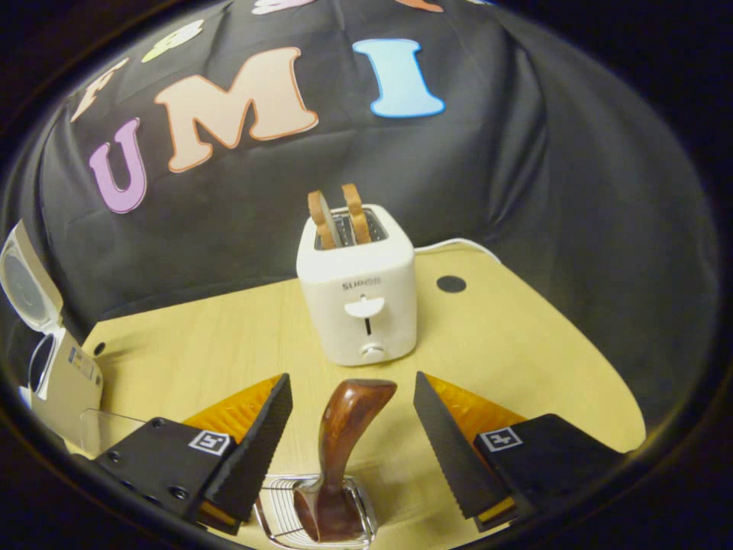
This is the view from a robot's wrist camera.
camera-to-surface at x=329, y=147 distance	47.2 centimetres
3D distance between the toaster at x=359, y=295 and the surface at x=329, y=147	42.3 centimetres
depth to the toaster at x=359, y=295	23.4 centimetres
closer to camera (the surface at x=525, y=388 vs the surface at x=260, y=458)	the surface at x=260, y=458
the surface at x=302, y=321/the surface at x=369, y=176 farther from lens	the surface at x=369, y=176
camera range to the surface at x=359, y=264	22.8 centimetres
